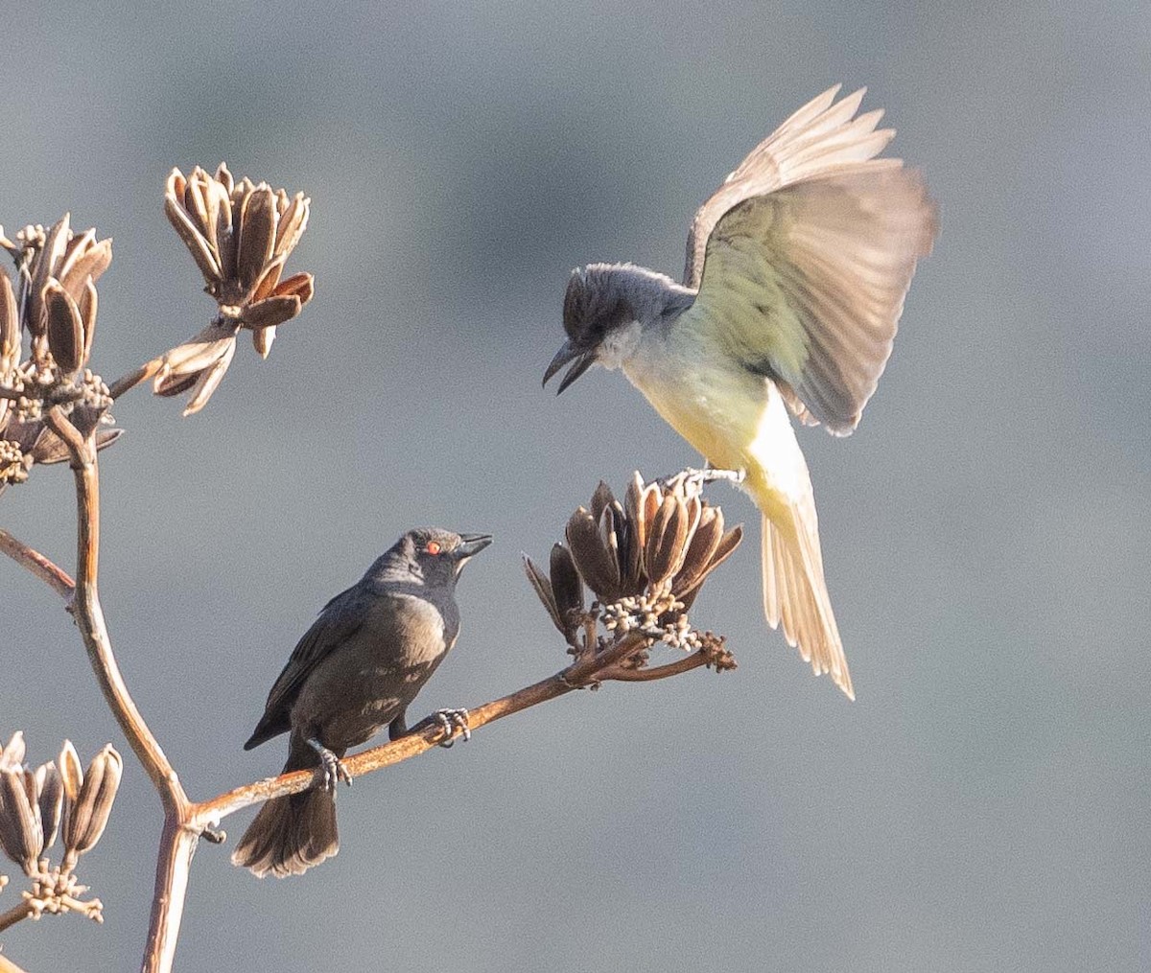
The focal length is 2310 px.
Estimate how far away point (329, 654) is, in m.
1.38
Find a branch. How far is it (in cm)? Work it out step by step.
Location: (419, 734)
Edge pixels: (191, 823), (698, 661)
Size in pixels = √((698 - 191)² + (823 - 661)²) = 532 px
True size ≈ 22.5 cm
Depth = focal length · true size / size in pixels = 2310 · 22.5 / 532 = 97.7 cm
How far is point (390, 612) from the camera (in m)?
1.41
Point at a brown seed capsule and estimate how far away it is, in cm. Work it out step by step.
Location: (92, 803)
Edge pixels: (69, 859), (113, 749)
Size in pixels = √((113 - 69)² + (859 - 749)²) = 118 px
True size ≈ 4.8 cm
Depth = focal length · true size / size in pixels = 2310 · 4.8 / 118 = 94.0 cm
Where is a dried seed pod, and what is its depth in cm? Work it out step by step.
Location: (190, 228)
Edge pixels: (168, 173), (214, 284)
Size in pixels = √((214 - 168)² + (284 - 173)²) = 120 px
True size ≈ 5.1 cm
Depth = focal length · true size / size in pixels = 2310 · 5.1 / 120 = 98.2 cm
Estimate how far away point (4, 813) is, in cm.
92.0
